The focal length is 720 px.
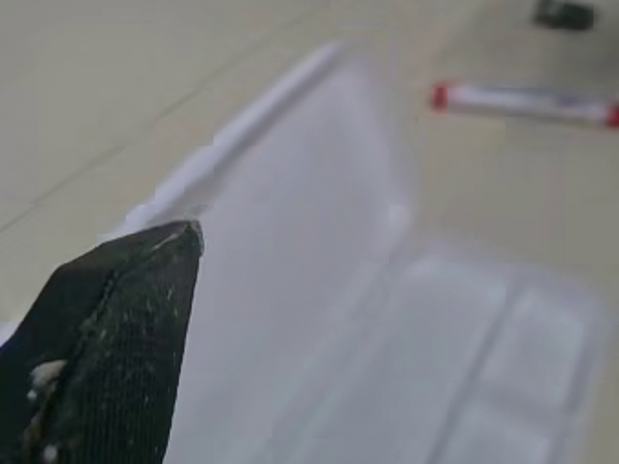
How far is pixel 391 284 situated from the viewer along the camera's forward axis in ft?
0.984

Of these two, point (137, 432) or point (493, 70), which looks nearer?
point (137, 432)

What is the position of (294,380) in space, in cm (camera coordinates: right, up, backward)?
(-0.4, -5.2, -26.2)

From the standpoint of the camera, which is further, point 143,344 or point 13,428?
point 143,344

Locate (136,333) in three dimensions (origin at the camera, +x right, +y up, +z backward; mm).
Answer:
(-18, -11, -81)

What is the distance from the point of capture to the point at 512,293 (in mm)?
298

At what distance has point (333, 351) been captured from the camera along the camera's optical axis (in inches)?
10.80

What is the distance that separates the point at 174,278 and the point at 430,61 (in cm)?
36.9

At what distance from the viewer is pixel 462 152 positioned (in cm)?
37.1

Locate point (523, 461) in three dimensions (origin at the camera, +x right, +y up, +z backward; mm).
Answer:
(74, -79, -249)

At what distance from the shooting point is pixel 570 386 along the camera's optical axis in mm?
270

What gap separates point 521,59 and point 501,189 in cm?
12.8

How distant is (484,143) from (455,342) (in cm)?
13.7

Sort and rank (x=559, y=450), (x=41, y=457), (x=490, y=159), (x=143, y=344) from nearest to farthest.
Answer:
(x=41, y=457)
(x=143, y=344)
(x=559, y=450)
(x=490, y=159)

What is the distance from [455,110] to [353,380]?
0.190 meters

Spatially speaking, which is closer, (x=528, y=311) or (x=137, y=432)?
(x=137, y=432)

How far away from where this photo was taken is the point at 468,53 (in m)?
0.442

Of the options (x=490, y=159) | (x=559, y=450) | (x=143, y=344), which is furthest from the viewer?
(x=490, y=159)

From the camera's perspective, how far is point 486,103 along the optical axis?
1.291 feet

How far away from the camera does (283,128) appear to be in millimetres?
250

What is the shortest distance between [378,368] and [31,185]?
0.637ft

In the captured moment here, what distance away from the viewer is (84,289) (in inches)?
3.03

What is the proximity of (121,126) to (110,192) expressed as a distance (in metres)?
0.052
